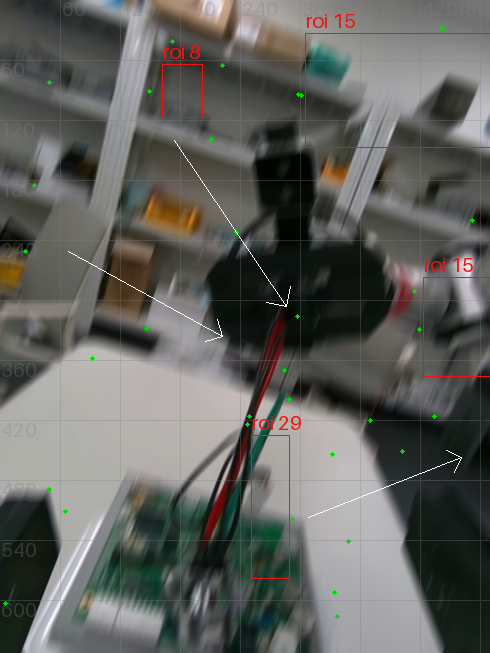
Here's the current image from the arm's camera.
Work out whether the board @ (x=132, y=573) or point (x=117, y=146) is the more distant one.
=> point (x=117, y=146)
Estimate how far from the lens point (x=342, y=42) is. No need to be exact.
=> about 9 feet
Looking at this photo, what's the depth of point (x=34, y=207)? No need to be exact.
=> about 9 feet
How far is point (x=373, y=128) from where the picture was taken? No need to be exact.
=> about 8 feet
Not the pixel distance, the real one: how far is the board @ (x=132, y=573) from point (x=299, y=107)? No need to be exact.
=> about 10 feet
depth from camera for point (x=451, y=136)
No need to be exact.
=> about 8 feet
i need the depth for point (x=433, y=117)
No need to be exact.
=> about 8 feet
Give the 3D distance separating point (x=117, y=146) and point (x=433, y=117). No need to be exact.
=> about 6 feet
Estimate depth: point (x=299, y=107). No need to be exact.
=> about 9 feet
